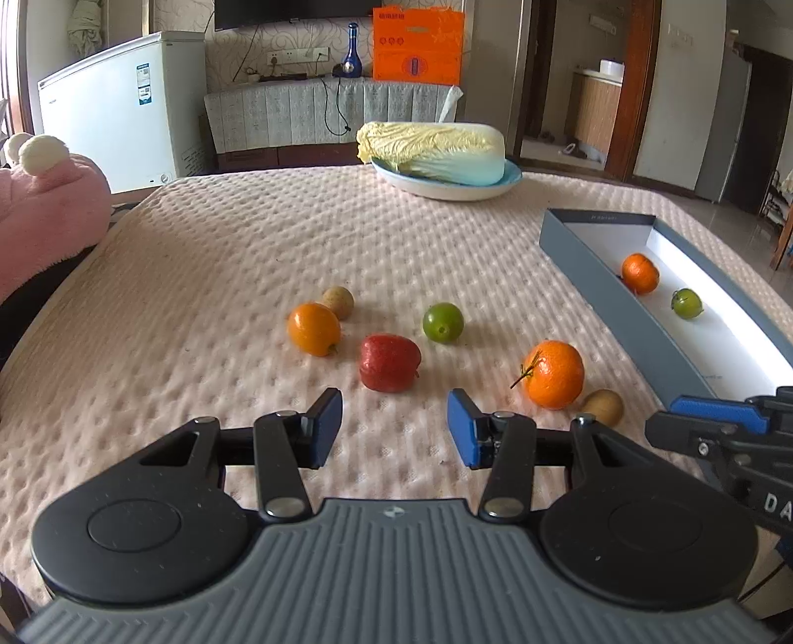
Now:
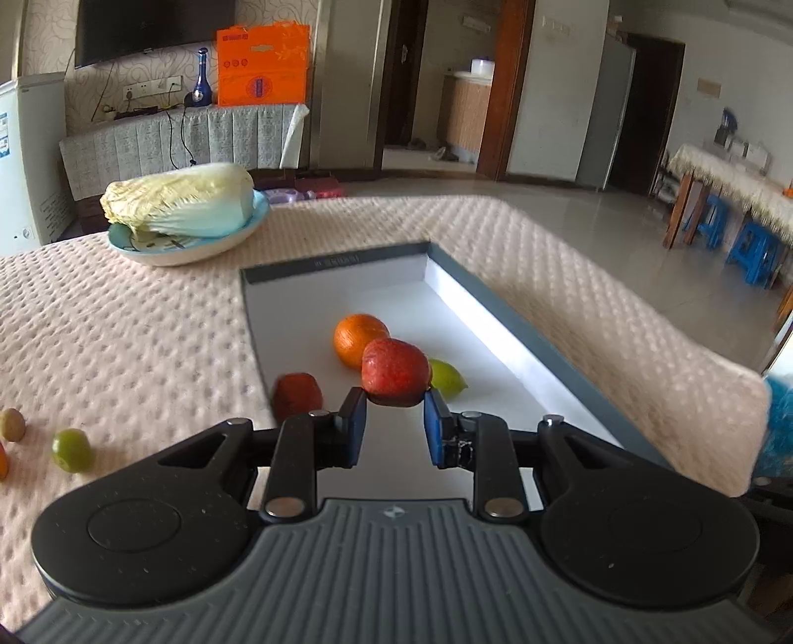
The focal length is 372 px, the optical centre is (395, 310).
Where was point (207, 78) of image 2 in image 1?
[357, 51]
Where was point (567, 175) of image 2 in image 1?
[687, 185]
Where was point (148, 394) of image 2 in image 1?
[489, 289]
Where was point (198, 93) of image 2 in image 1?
[349, 65]
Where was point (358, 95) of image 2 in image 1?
[501, 84]
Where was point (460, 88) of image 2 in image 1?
[590, 86]
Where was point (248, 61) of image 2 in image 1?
[404, 40]
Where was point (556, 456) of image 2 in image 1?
on the gripper
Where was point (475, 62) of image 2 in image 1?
[603, 63]
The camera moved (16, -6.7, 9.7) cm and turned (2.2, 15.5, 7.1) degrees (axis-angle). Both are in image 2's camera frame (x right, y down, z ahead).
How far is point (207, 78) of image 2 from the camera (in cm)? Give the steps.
In image 1: (357, 51)
Lens distortion: too large to triangulate
Depth ≈ 141.8 cm
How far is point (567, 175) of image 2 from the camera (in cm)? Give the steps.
In image 1: (687, 185)
Lens distortion: too large to triangulate
Depth ≈ 278.1 cm
